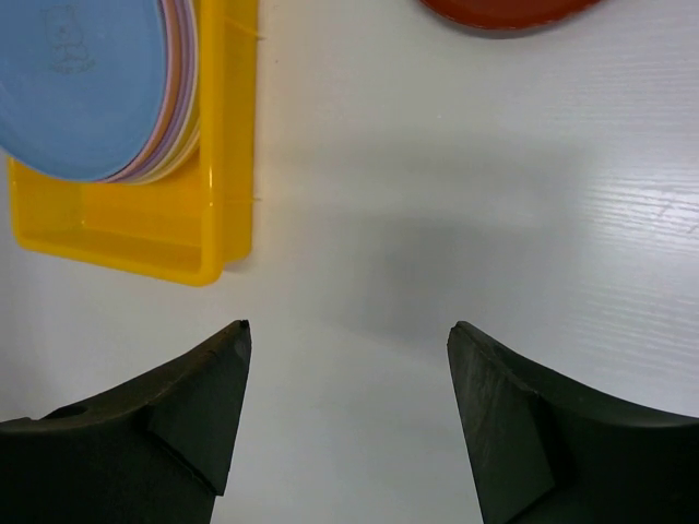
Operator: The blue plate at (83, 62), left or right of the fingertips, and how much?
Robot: 20.6 cm left
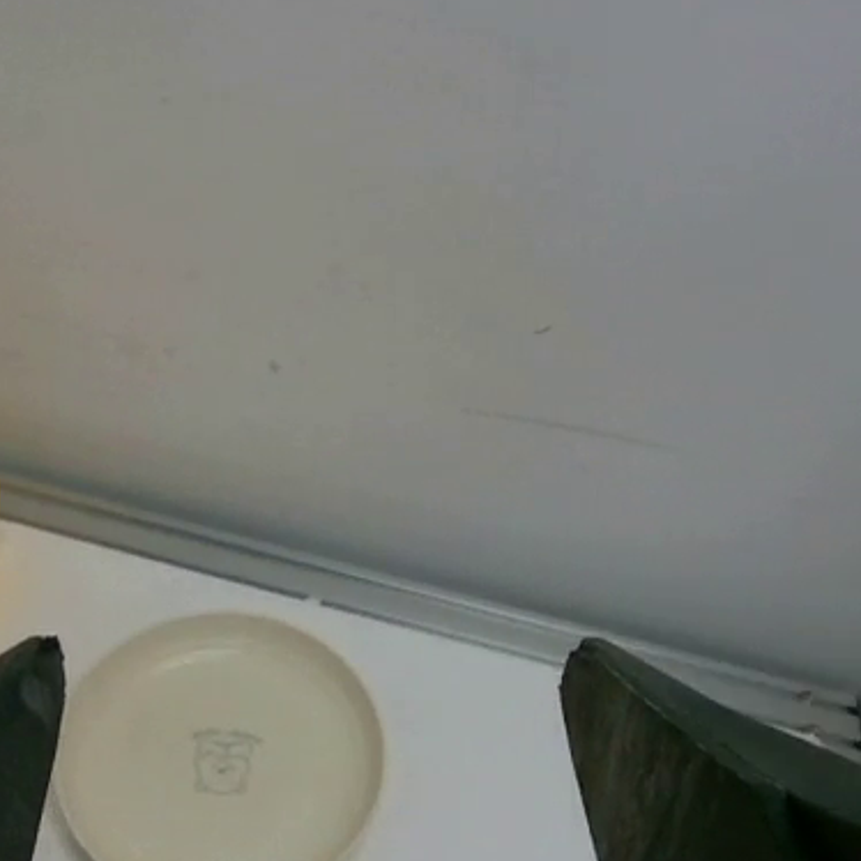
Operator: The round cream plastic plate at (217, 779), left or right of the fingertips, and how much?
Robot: 6.4 cm left
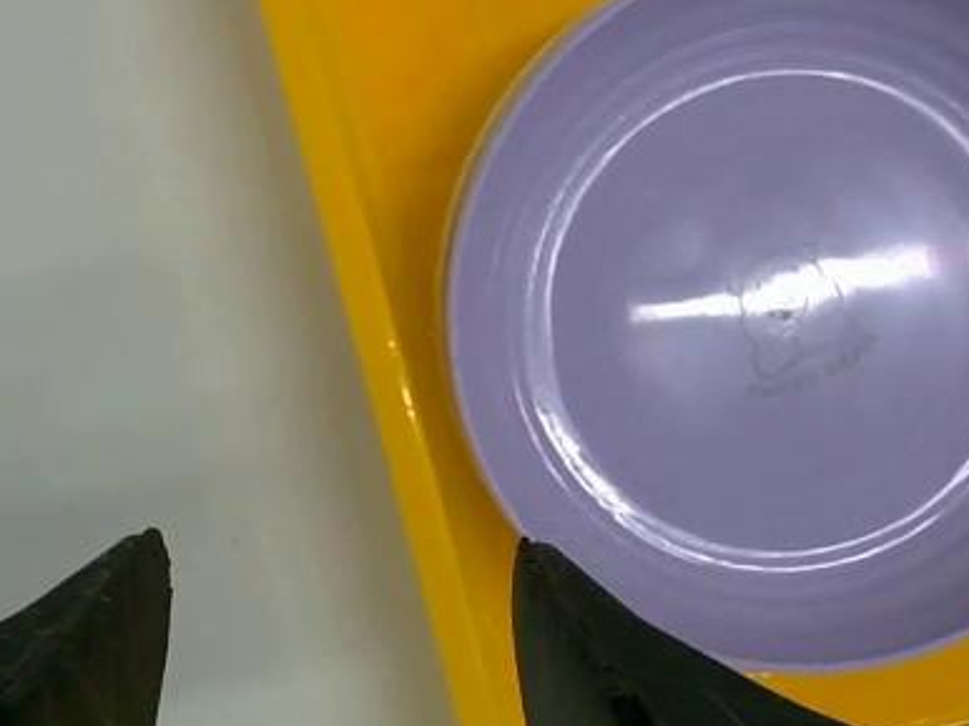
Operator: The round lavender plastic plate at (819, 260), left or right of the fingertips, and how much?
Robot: 13.7 cm right
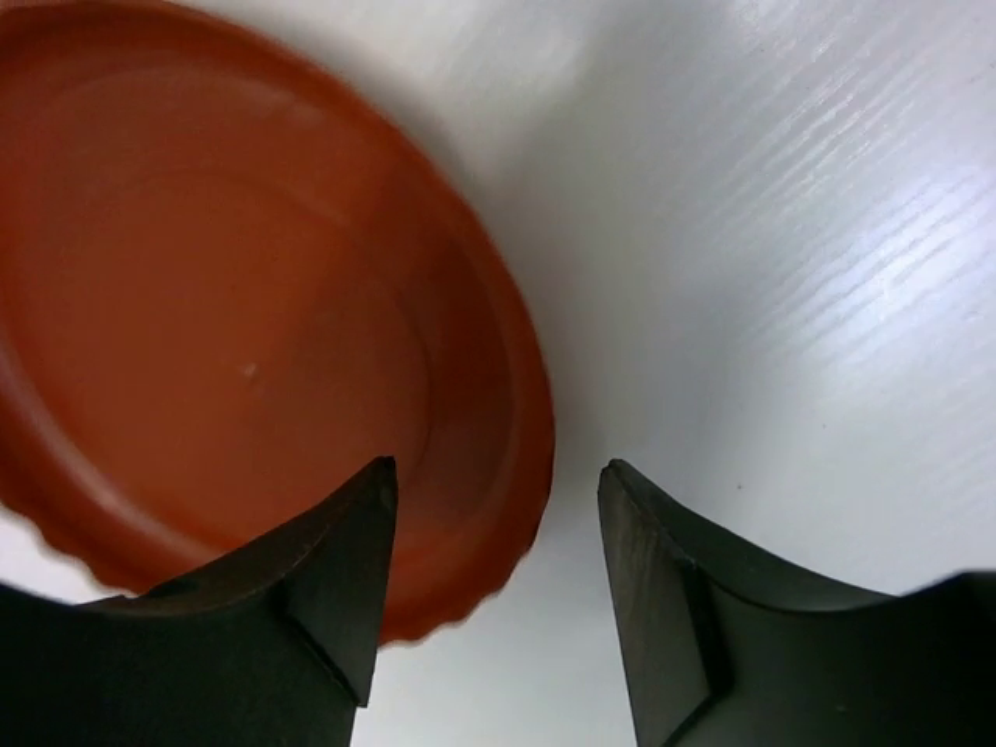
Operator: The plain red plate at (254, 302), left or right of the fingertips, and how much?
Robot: 5.9 cm left
